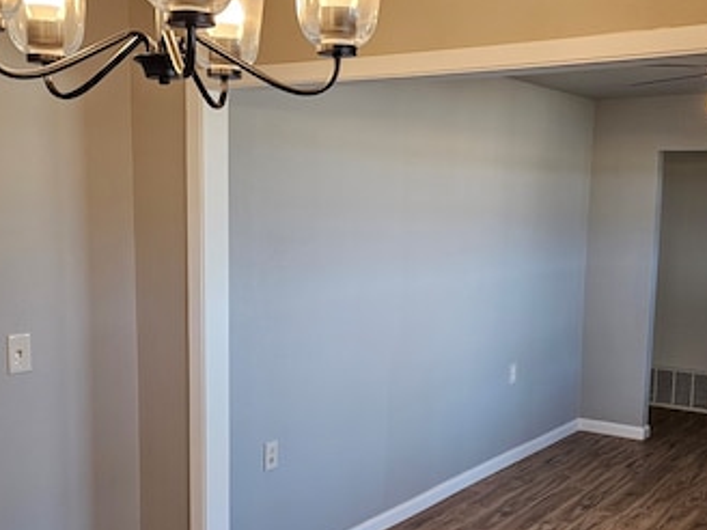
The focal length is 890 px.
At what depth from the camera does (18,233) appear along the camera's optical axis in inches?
110

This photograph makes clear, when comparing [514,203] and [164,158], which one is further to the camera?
[514,203]

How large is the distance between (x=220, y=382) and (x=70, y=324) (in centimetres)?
54

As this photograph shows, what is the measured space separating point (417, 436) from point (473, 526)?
561 mm

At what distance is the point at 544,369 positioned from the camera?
6.12m

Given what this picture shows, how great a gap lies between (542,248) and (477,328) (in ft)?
3.29

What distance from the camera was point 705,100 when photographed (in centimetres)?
609

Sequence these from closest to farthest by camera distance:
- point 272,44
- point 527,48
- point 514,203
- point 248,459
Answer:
point 527,48
point 272,44
point 248,459
point 514,203

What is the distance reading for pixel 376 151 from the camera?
14.3 feet

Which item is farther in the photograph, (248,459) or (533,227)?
(533,227)

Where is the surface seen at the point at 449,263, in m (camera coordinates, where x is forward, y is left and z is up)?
(4.99, -0.53, 0.00)

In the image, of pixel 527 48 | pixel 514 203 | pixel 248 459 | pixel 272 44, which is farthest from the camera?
pixel 514 203

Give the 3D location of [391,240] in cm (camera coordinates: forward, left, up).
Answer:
(450, -19, 12)

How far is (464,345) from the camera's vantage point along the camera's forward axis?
5.17m

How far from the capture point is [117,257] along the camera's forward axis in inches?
122

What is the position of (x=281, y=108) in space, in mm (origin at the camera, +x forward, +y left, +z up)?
(3739, 297, 637)

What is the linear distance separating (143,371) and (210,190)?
71 centimetres

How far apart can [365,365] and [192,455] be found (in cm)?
144

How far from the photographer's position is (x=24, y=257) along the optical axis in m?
2.83

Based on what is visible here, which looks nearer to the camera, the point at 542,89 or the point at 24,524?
the point at 24,524

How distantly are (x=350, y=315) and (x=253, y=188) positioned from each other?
2.91 feet

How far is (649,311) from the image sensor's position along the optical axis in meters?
6.41

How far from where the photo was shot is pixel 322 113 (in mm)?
3975
